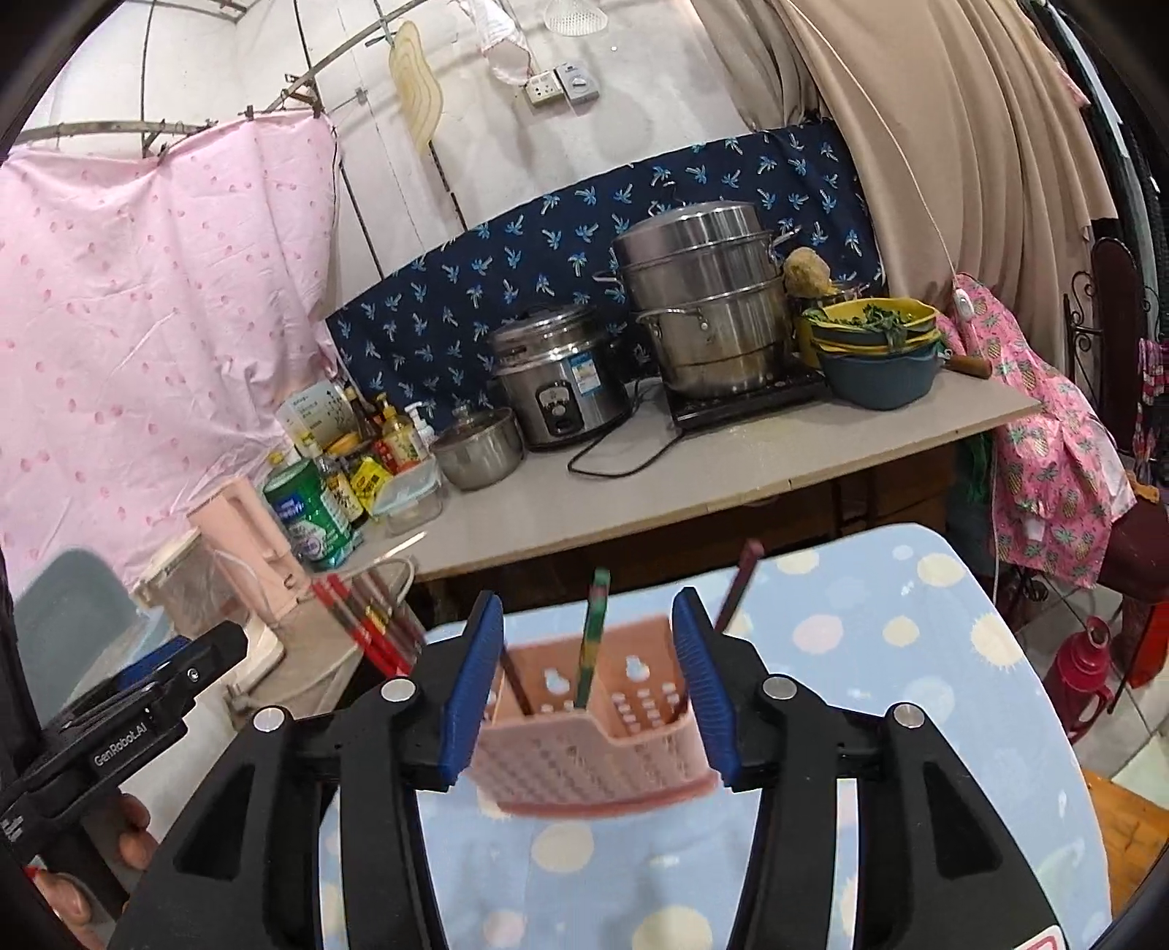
[request] To pick up the small pot at (481,450), how wide is it across? Tell me briefly.
[reply] Close to 17.6cm.
[request] Now find how far the small pot at (481,450) is from the pink perforated utensil holder at (614,756). Tell me briefly.
[reply] Somewhere around 68.5cm.
[request] Measure the straight-line distance from the blue planet-print cloth at (878,618) to the green chopstick at (598,592). Tell me briefly.
[reply] That's roughly 30.7cm.
